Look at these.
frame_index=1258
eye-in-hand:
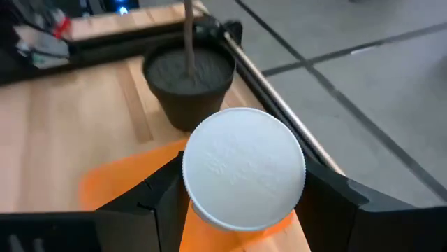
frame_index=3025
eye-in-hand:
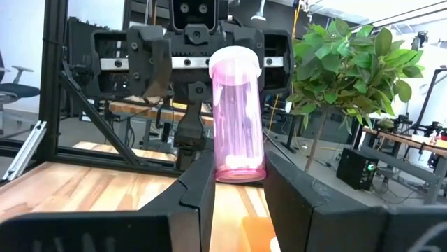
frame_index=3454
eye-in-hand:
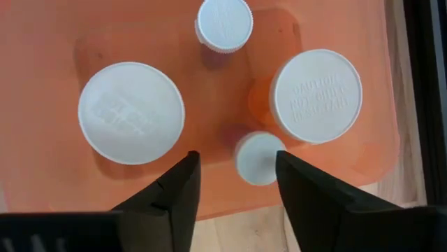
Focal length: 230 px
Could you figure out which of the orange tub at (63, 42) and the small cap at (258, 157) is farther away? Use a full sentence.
Between the orange tub at (63, 42) and the small cap at (258, 157), the one lying at greater depth is the orange tub.

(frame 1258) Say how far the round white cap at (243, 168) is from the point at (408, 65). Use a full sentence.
A string stretched from the round white cap at (243, 168) to the point at (408, 65) would measure 2.344 meters.

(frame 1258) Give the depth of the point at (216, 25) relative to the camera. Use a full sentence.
The camera sees the point at (216, 25) at a depth of 0.420 meters.

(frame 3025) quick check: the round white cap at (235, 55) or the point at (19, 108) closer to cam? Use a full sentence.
Out of the round white cap at (235, 55) and the point at (19, 108), closest to the camera is the round white cap at (235, 55).

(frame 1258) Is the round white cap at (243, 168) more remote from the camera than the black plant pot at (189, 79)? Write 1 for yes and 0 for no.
0

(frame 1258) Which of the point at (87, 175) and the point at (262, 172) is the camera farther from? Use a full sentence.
In terms of distance to the camera, between the point at (87, 175) and the point at (262, 172) the larger belongs to the point at (87, 175).

